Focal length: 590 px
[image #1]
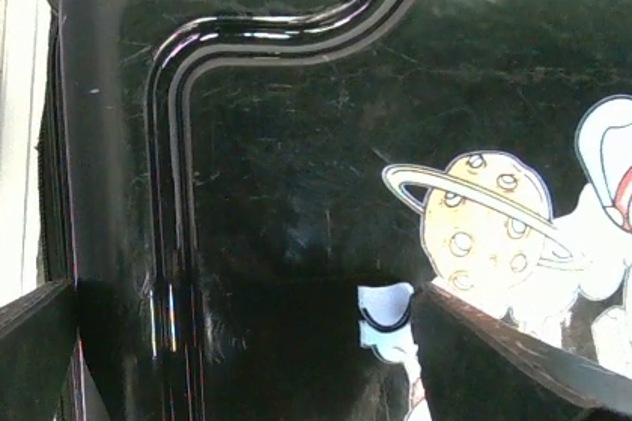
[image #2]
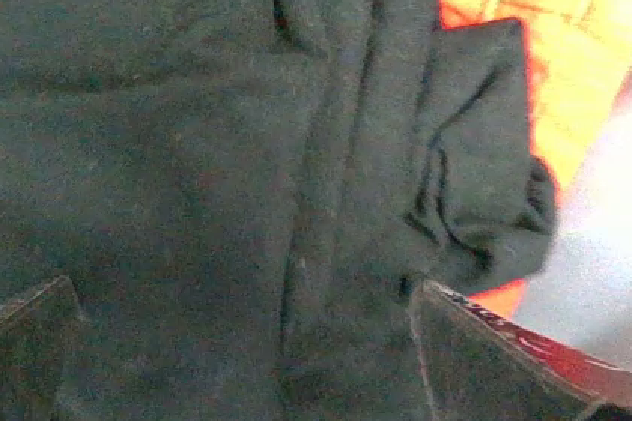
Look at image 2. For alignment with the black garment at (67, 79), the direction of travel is left.
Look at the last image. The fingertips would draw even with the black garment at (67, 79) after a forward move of 0.023 m.
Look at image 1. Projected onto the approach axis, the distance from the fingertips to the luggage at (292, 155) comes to 0.024 m.
